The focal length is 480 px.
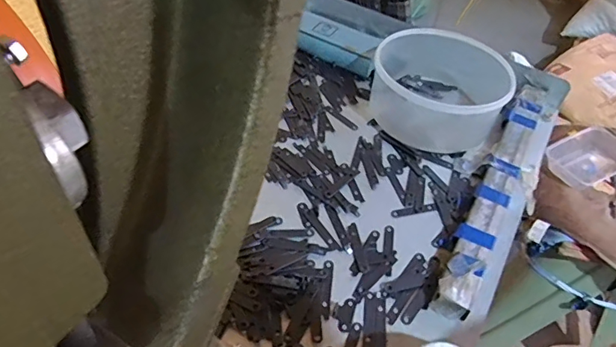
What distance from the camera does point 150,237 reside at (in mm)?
139

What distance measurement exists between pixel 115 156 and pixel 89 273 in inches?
1.58

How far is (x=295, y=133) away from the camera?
1.719 ft

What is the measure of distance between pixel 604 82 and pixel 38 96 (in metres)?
2.009

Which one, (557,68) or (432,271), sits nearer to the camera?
(432,271)

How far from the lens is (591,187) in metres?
0.895

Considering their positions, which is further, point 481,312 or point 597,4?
point 597,4

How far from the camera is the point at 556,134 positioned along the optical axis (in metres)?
1.010

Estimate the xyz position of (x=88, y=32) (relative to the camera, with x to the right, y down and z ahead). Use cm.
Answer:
(-4.6, -2.9, 9.9)

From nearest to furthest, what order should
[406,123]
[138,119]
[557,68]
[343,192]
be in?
1. [138,119]
2. [343,192]
3. [406,123]
4. [557,68]

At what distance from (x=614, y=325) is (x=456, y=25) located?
1504 millimetres

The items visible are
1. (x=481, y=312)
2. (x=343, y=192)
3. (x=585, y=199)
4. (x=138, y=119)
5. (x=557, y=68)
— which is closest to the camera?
(x=138, y=119)

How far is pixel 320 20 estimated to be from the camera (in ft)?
2.091

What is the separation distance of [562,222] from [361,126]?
53.7 cm

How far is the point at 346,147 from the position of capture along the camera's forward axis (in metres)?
0.513

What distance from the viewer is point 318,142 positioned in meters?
0.516

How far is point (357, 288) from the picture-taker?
0.401 m

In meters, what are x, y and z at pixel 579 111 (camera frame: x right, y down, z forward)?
(0.970, -0.220, 1.709)

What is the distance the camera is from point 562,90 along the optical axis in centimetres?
58.3

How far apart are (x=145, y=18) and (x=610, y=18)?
2.416 metres

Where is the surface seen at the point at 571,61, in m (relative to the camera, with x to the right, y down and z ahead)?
(1.020, -0.434, 1.849)

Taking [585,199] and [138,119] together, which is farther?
[585,199]

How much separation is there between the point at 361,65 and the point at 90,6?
518 mm
